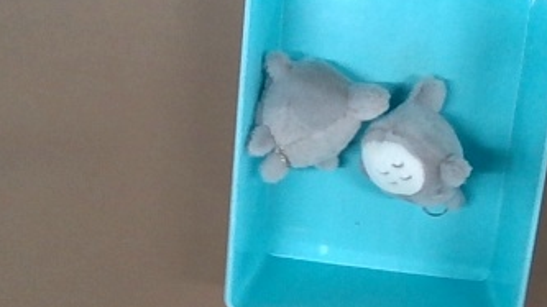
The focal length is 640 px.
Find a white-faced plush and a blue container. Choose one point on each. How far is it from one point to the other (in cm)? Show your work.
White-faced plush: at (413, 160), depth ≈ 51.8 cm
Blue container: at (539, 127), depth ≈ 50.5 cm
Difference across the image ≈ 10.3 cm
Depth difference = 51.8 - 50.5 = 1.3 cm
Total distance = sqrt(difference across the image^2 + depth difference^2) = sqrt(10.3^2 + 1.3^2) = 10.4 cm
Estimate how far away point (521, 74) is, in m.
0.58
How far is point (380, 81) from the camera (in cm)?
58.7
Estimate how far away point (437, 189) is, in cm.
53.5
